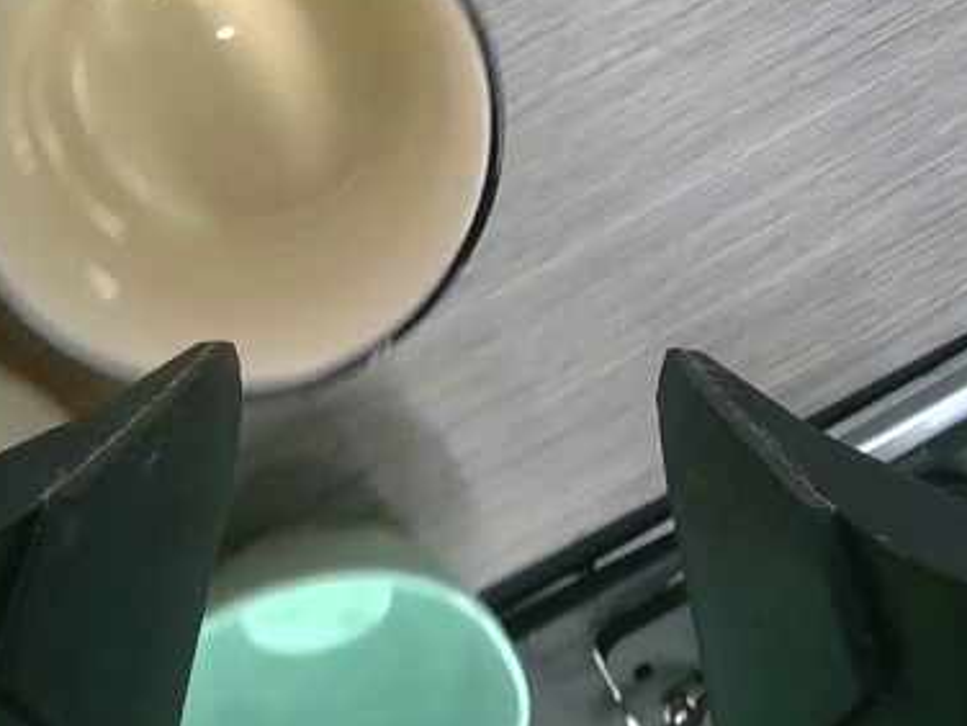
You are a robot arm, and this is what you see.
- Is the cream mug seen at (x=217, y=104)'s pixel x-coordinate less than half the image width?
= yes
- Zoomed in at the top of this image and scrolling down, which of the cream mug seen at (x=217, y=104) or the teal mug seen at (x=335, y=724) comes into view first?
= the cream mug
